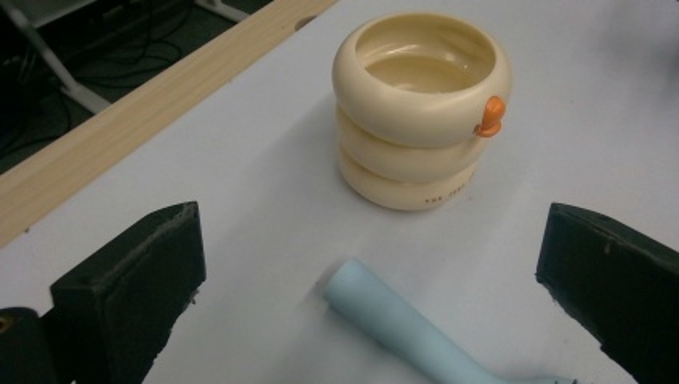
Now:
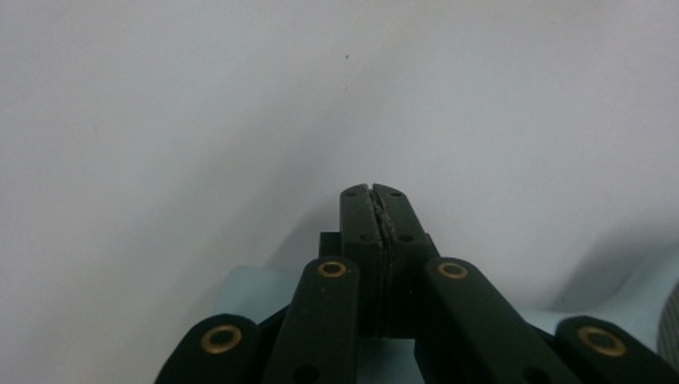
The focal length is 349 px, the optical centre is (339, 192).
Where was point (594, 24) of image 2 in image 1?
[469, 261]
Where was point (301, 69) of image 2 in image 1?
[287, 291]
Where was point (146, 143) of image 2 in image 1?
[179, 347]
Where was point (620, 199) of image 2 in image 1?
out of view
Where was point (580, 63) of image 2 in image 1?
[461, 288]
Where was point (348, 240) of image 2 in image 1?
on the gripper
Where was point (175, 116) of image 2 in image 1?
[200, 326]
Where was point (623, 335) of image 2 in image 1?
on the gripper
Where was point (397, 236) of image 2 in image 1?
on the gripper
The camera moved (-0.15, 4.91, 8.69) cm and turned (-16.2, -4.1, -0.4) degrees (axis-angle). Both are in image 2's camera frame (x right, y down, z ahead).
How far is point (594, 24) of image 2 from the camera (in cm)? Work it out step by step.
Same point in image 1: (469, 261)
Lens distortion: small
With the camera's turn undone = (469, 261) rotated by (16.2, 4.1, 0.4) degrees = (496, 163)
Disparity in y = 163 - 24 = 139 px
Pixels from centre = 163 - 192 = -29 px
Depth = (focal length × move down - pixels from centre × move ahead) / disparity = (349 × 4.91 - (-29) × 8.69) / 139 = (1713.59 - (-252.01)) / 139 = 1965.6 / 139 = 14.1 cm
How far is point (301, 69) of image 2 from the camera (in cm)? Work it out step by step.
Same point in image 1: (287, 291)
Lens distortion: small
With the camera's turn undone = (287, 291) rotated by (16.2, 4.1, 0.4) degrees = (314, 189)
Disparity in y = 189 - 69 = 120 px
Pixels from centre = 189 - 192 = -3 px
Depth = (focal length × move down - pixels from centre × move ahead) / disparity = (349 × 4.91 - (-3) × 8.69) / 120 = (1713.59 - (-26.07)) / 120 = 1739.66 / 120 = 14.5 cm
